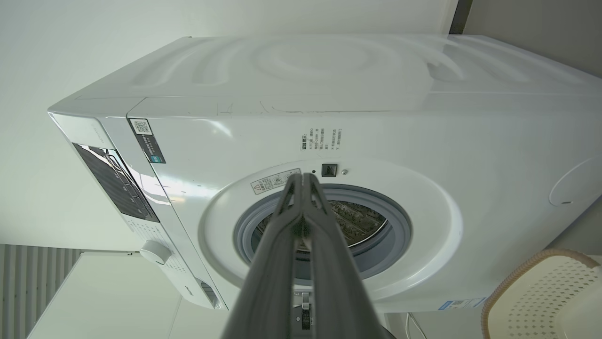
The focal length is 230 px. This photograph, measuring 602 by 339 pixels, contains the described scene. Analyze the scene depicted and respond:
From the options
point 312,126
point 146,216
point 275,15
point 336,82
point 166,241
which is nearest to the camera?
point 312,126

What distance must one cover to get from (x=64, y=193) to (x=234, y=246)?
1.23 meters

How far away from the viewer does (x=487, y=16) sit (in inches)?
25.04

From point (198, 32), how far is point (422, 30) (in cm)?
73.9

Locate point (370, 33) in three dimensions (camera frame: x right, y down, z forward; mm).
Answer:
(234, -435, 762)

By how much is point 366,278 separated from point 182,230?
0.42m

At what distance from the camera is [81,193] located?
109.9cm

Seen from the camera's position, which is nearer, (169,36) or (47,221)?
(169,36)

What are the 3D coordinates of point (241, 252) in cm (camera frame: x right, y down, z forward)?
(-12.1, 17.8, 47.3)

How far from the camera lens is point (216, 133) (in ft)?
0.93

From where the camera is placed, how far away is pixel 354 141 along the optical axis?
0.29 metres

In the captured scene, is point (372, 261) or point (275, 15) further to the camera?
point (275, 15)

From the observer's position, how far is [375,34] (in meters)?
0.73

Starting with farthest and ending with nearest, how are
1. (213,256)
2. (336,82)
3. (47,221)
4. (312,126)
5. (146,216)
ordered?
1. (47,221)
2. (213,256)
3. (146,216)
4. (336,82)
5. (312,126)

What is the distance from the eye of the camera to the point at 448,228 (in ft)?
1.38

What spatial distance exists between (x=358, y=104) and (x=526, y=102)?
21.4 centimetres

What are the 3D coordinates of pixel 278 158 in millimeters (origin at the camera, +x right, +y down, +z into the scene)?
(-29, -9, 304)

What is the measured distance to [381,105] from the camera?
0.911ft

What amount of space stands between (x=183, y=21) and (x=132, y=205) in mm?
636

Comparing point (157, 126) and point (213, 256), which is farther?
point (213, 256)

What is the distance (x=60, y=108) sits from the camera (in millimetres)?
285

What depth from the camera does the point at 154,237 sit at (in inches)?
17.06

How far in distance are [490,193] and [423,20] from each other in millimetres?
655
